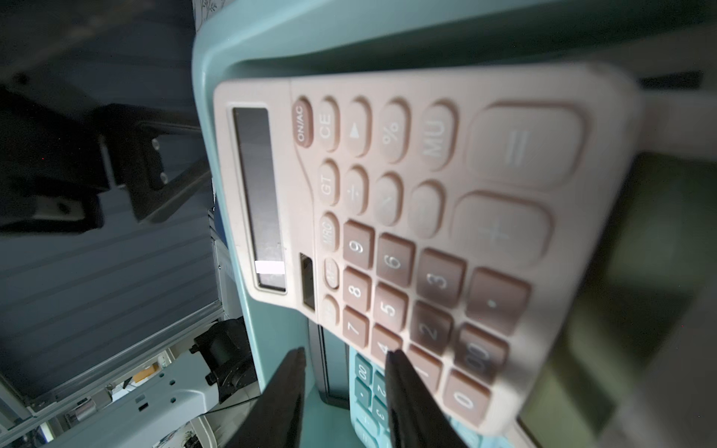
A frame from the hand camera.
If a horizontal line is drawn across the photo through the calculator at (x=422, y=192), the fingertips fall below it.
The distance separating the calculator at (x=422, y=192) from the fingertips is 2.6 in.
